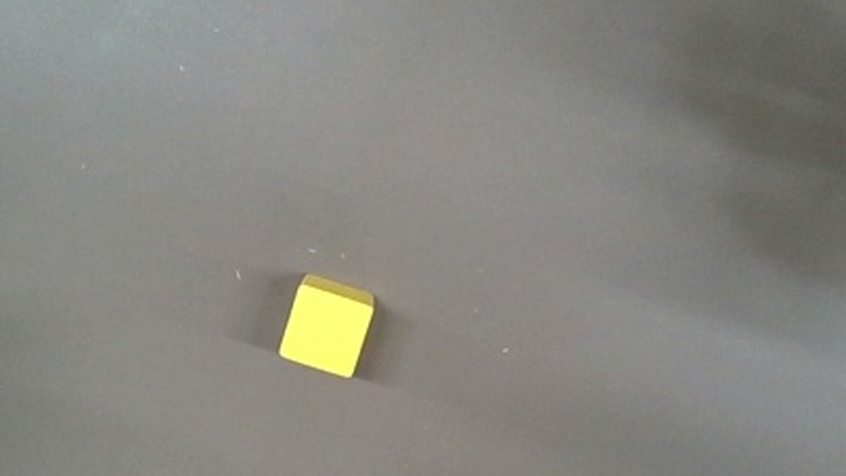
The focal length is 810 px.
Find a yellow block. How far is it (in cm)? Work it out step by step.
Location: (331, 313)
Edges: (314, 367), (342, 284)
Span in pixels = sqrt((342 - 314)**2 + (367 - 284)**2) = 88 px
Physical span ~ 5.7 cm
Depth = focal length * physical span / span in pixels = 810 * 5.7 / 88 = 52.5 cm
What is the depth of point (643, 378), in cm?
56.8
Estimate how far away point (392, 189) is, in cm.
55.4
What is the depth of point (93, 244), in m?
0.565
